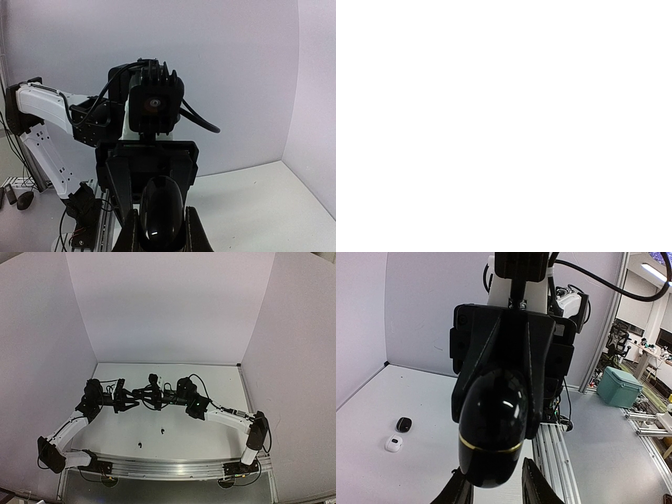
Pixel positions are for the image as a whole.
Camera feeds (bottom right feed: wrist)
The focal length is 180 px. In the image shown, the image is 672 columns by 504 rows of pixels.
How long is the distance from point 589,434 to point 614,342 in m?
4.158

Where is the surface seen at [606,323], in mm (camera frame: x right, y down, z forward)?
(503, -240, 714)

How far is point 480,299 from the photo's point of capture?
2.271ft

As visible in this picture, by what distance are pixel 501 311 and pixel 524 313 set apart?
0.017 meters

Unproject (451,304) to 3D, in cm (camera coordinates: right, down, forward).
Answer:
(-20.3, -29.7, 70.1)

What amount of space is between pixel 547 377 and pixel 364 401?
2.241ft

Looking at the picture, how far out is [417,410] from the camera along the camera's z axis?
577 millimetres

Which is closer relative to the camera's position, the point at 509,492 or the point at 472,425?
the point at 472,425

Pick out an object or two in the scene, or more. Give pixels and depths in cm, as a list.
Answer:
- small white case (394,443): 41.4 cm
- small black case (404,424): 48.5 cm

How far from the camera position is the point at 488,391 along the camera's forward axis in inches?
2.18

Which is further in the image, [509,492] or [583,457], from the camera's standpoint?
[583,457]

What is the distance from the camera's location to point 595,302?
0.680 metres

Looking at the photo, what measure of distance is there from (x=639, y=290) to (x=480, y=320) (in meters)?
5.689

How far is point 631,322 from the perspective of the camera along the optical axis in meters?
3.959

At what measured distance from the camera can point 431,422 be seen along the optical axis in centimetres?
54.6

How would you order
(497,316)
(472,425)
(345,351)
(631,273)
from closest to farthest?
1. (472,425)
2. (497,316)
3. (345,351)
4. (631,273)

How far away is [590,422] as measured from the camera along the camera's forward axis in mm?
670

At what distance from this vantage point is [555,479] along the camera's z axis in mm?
421
